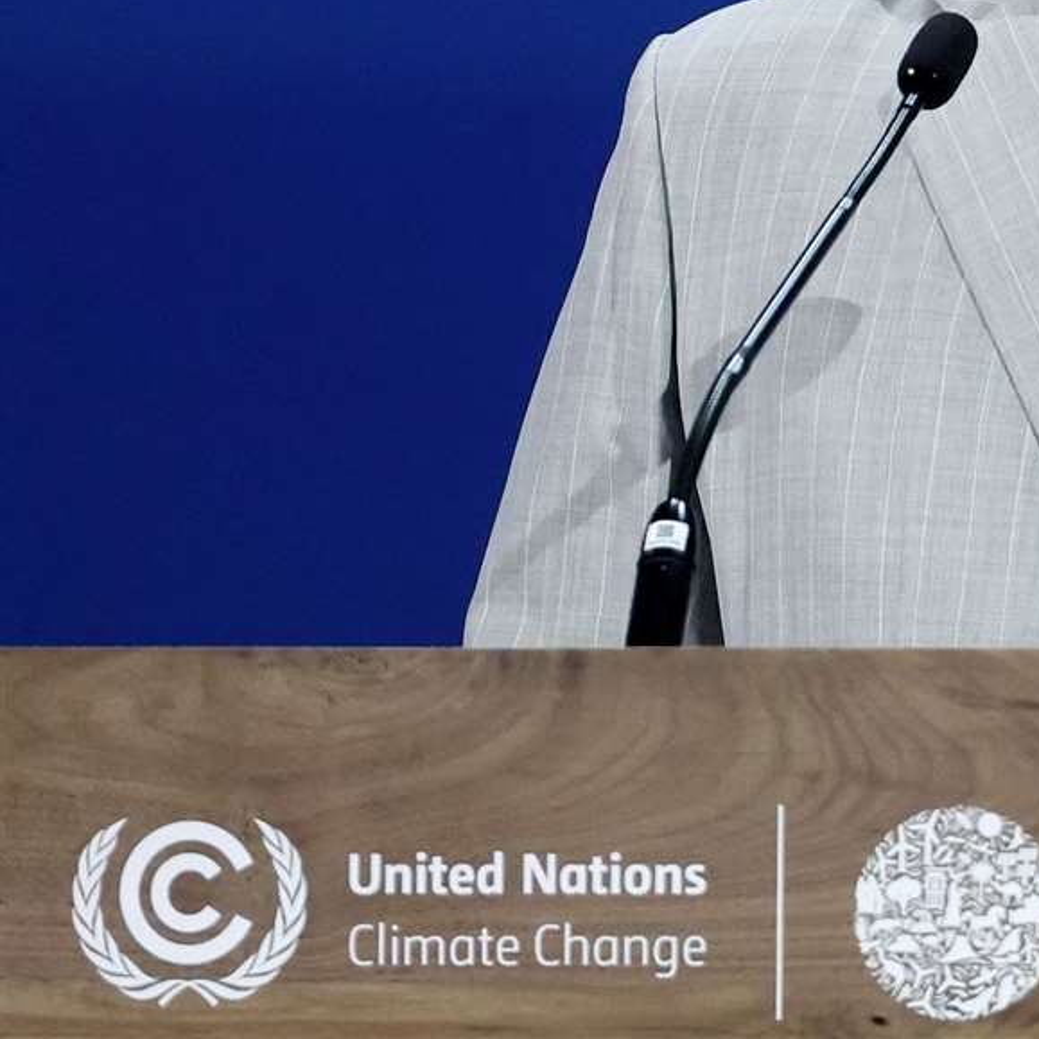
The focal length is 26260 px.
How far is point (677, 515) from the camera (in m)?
8.370
